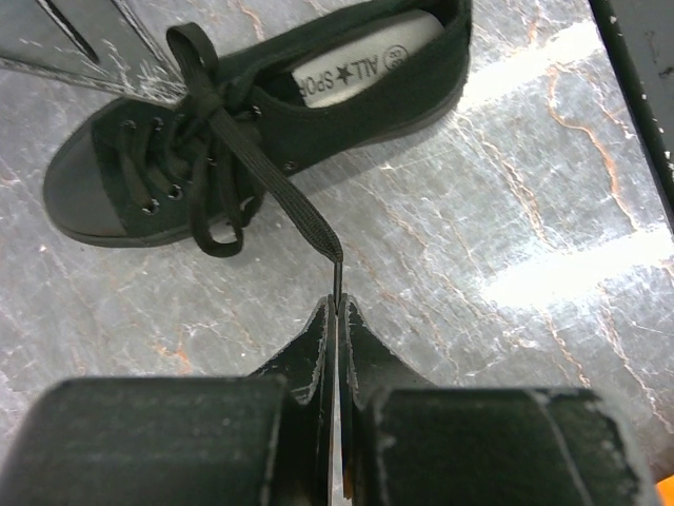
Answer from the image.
How far away does the spot at (24, 359) sit from the point where this was shot? Measure in millimetres.
306 millimeters
How far away does the spot at (16, 306) sit from the point where this was shot? Measure in millimetres.
303 millimeters
How far away does the spot at (621, 276) sit from the point where this was shot? Measure in millimetres.
217 millimeters
How far away does the spot at (611, 252) sit from the point where this was shot? Measure in millimetres.
216 millimeters
How far away does the spot at (165, 280) sit from the point where this was shot? Measure in millimetres.
274 millimeters
How far away does the spot at (125, 334) sit from the point where this was shot? Measure in millimetres.
285 millimeters
Does the spot at (475, 244) fall at a range of less than 400 millimeters from the camera? True or false?
True
how far apart the spot at (125, 334) and the spot at (24, 359)
Measure in millimetres.
93 millimeters
